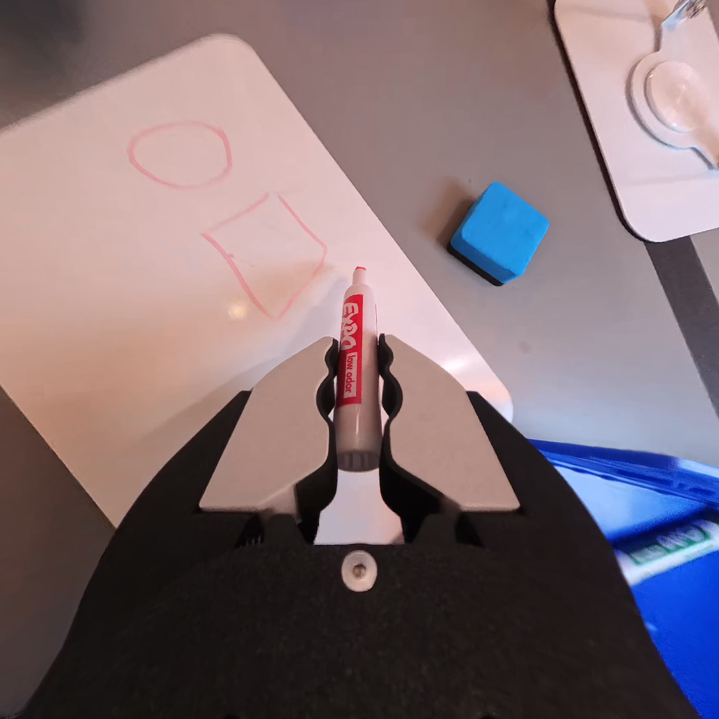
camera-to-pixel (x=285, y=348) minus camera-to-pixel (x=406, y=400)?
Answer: 9.5 centimetres
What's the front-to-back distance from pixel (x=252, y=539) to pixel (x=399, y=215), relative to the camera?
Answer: 14.8 centimetres
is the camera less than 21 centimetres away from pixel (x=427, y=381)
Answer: yes
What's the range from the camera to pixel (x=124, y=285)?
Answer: 17.5 centimetres
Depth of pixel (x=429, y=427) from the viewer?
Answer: 8.2 centimetres
